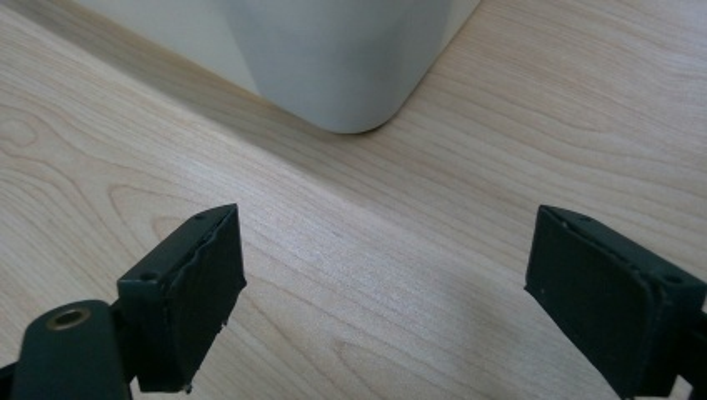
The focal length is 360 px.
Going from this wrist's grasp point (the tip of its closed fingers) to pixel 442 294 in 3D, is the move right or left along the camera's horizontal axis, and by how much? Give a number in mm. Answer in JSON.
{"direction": "right", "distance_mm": 23}

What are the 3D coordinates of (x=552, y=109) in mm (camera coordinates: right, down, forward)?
(89, -40, 160)

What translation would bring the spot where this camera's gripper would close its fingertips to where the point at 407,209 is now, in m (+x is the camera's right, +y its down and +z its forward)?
(0.013, -0.003, 0.030)

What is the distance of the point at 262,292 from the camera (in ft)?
0.43

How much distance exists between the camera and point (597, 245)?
0.07 metres

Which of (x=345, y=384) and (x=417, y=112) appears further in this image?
(x=417, y=112)

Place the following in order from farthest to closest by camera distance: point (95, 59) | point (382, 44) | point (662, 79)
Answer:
point (95, 59)
point (662, 79)
point (382, 44)

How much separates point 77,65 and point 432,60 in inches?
7.32

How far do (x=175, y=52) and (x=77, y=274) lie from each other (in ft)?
0.37

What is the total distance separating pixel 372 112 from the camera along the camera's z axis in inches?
5.65

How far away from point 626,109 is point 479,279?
10.4 centimetres

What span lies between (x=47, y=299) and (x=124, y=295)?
0.11 meters

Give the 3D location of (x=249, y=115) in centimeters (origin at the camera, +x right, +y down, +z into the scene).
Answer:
(-4.8, -3.9, 16.9)

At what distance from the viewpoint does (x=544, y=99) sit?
0.16 metres

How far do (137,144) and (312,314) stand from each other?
0.11 meters

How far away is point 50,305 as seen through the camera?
0.13 metres

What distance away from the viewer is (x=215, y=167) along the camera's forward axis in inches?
6.19

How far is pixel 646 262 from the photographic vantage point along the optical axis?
65 millimetres

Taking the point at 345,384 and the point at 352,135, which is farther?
the point at 352,135

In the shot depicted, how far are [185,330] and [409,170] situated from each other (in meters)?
0.11

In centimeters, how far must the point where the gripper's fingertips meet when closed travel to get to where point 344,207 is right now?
3.5

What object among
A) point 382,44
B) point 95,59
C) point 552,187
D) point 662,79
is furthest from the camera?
point 95,59

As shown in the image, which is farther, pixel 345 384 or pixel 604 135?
pixel 604 135

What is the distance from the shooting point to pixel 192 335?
0.225ft

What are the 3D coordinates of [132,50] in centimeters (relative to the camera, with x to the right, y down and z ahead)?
(-11.9, -8.1, 19.5)

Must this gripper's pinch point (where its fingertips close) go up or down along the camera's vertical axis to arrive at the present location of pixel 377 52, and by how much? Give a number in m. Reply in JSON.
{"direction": "up", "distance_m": 0.054}

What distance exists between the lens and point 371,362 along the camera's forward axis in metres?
0.12
